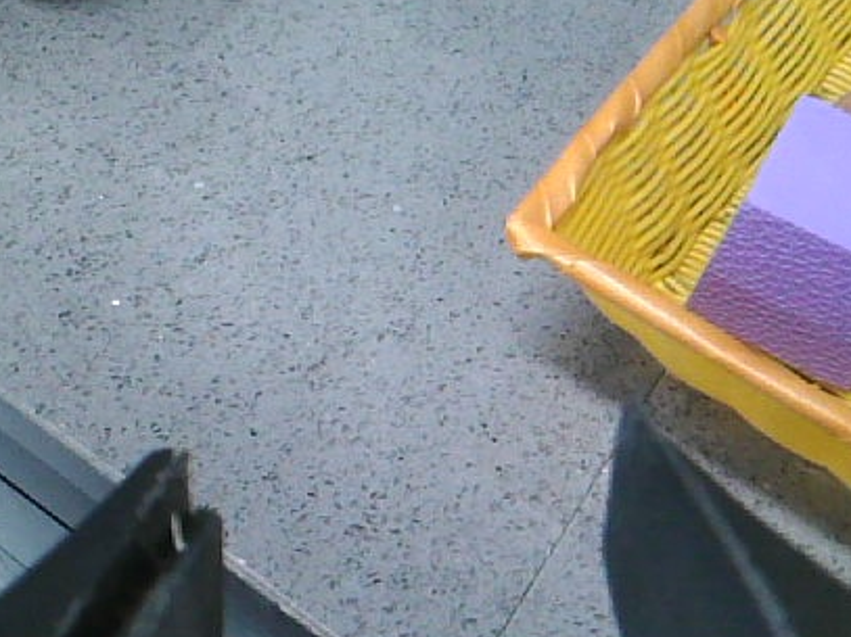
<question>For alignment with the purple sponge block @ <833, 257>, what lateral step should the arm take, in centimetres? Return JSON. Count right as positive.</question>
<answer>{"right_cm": 12.9}</answer>
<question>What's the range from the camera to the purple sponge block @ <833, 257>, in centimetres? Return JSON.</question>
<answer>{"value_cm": 31.0}</answer>
